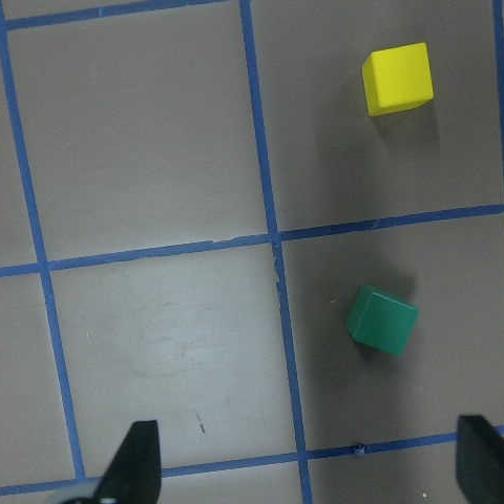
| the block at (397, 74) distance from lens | 431 millimetres |
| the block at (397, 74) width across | 58 millimetres |
